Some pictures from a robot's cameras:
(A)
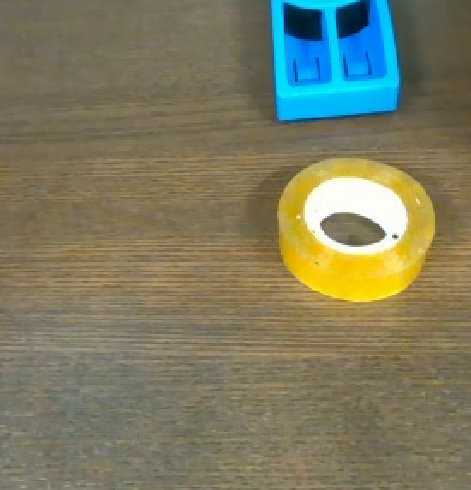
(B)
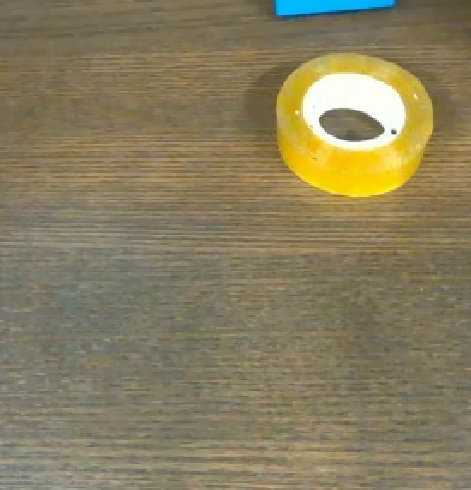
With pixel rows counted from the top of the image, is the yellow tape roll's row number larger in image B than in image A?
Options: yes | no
no
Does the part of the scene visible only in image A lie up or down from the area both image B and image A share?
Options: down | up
up
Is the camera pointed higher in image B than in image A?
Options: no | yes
no
